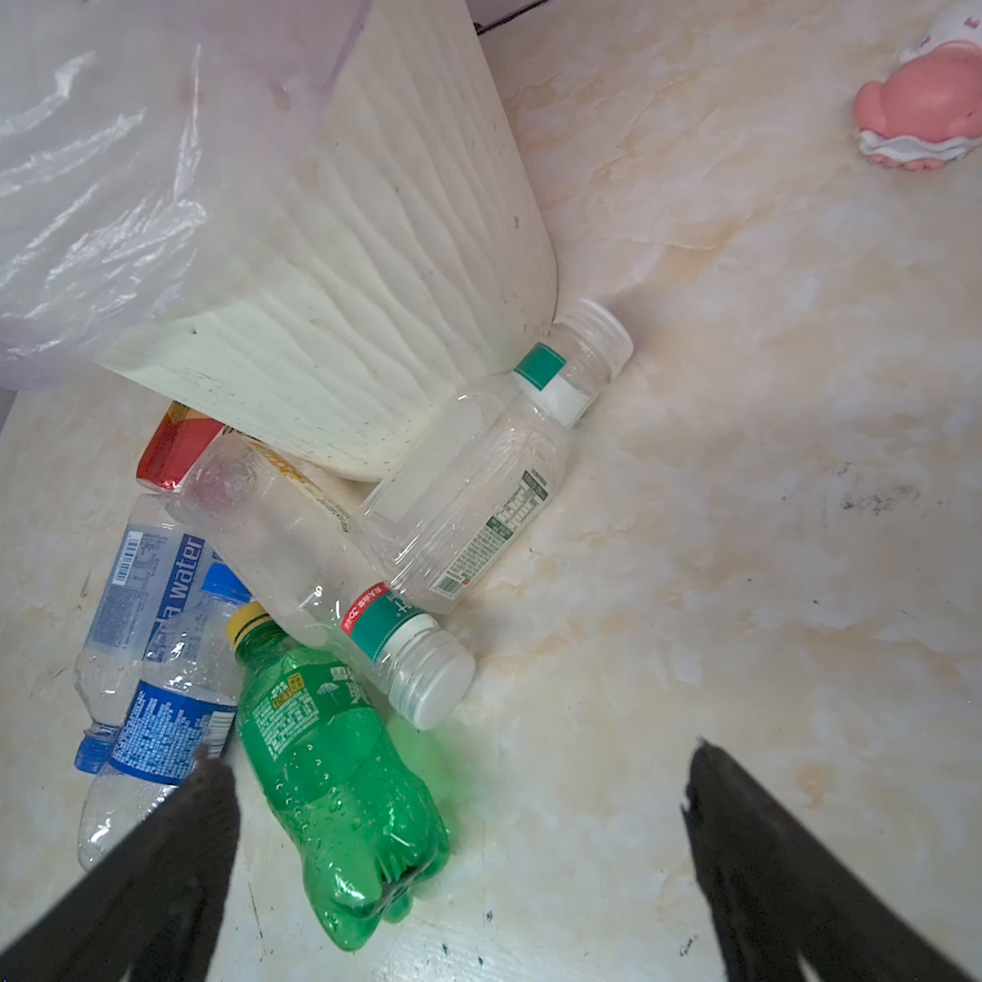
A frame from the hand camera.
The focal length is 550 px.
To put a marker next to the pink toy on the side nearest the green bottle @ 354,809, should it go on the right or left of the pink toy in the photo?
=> Left
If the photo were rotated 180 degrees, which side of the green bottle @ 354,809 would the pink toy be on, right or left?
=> Left
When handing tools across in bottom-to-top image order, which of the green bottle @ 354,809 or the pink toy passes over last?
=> The pink toy
